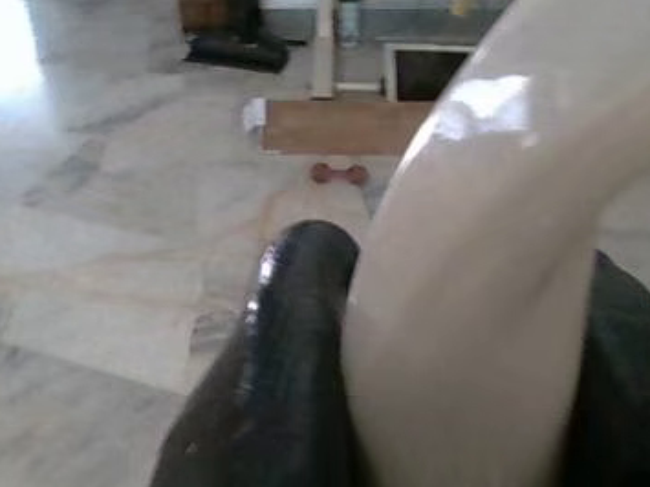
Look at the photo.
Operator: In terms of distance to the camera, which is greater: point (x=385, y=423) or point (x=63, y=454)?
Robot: point (x=63, y=454)
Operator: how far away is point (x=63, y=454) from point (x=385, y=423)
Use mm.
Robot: 945
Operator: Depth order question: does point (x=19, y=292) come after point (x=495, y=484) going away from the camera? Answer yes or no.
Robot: yes
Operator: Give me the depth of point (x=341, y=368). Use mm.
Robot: 63
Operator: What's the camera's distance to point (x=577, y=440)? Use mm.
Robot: 60
